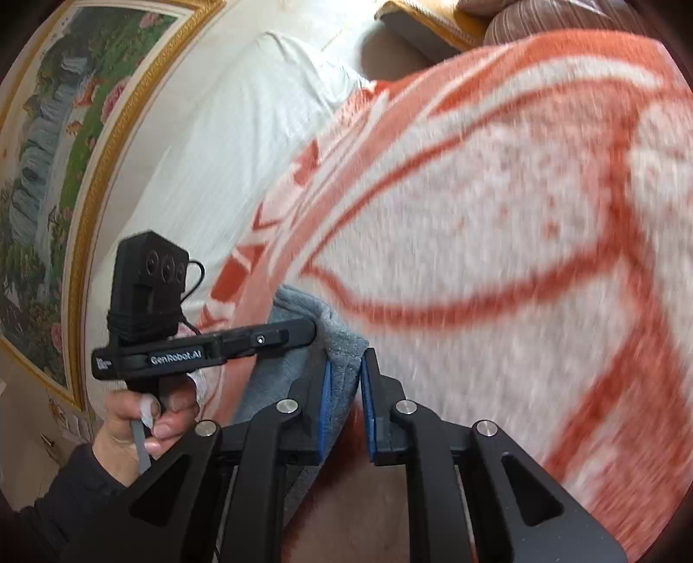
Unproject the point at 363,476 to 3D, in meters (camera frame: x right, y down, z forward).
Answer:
(0.009, 0.091, 0.105)

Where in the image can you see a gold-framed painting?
(52, 152)

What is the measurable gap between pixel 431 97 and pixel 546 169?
199 mm

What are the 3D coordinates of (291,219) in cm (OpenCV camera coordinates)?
(-9.0, -11.6, 44.3)

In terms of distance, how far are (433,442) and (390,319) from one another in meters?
0.09

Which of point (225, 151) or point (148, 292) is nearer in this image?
point (148, 292)

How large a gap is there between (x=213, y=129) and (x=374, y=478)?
678 mm

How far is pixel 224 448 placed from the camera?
6.0cm

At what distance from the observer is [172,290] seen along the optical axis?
0.20m

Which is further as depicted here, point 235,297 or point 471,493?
point 235,297

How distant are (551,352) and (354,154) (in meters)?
0.34

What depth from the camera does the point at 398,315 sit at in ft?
0.47

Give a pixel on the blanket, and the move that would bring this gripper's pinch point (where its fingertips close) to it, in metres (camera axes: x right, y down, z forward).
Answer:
(498, 217), offset (0.074, -0.070, -0.018)

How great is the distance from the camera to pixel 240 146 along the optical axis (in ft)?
1.67

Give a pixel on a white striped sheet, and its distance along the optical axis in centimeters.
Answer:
(217, 152), 50.5 centimeters

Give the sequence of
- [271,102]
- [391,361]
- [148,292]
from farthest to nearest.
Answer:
[271,102]
[148,292]
[391,361]

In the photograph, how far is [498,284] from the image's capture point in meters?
0.10

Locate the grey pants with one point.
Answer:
[303, 312]

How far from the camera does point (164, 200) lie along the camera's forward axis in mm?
514

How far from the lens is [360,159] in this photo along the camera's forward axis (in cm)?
30.3

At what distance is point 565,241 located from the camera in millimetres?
76
